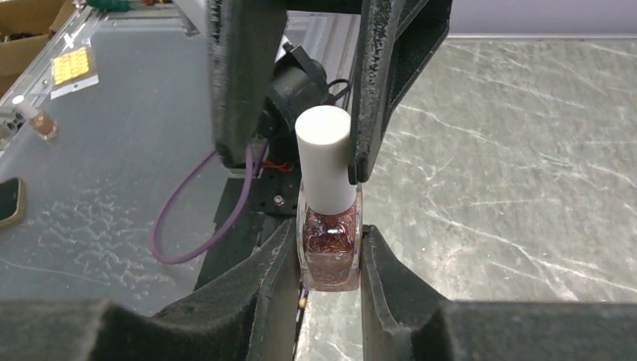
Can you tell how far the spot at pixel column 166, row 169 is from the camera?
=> 58.8cm
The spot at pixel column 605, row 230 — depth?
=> 43.3cm
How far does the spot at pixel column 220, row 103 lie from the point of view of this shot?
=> 11.0cm
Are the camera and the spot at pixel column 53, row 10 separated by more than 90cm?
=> yes
